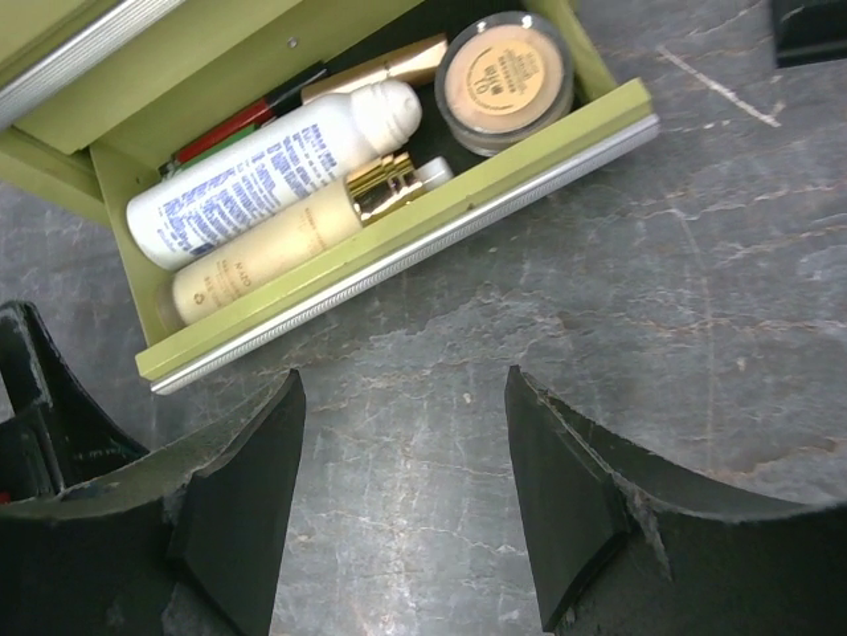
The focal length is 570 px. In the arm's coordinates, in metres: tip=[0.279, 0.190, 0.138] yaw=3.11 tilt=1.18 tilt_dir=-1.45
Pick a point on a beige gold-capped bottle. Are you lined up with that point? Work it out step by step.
Beige gold-capped bottle: at (320, 221)
Spot straight below the gripper: (498, 425)
Gap right in the image ≈ -0.067 m
Gap up in the image ≈ 0.088 m
Image right, in the arm's axes = (cos(yaw), sin(yaw)) = (cos(3.11), sin(3.11)) = (-1.000, 0.032)
Image up, in the arm's axes = (-sin(yaw), cos(yaw)) = (-0.032, -1.000)
Move = gap right · image right + gap up · image up = -0.067 · (-1.000, 0.032) + 0.088 · (-0.032, -1.000) = (0.064, -0.090) m
Goal = tip + move = (0.279, 0.190) + (0.064, -0.090) = (0.343, 0.100) m
Distance to move = √(0.064² + (-0.090)²) = 0.110 m
Lined up (within 0.02 m)? 0.110 ≥ 0.02, so no
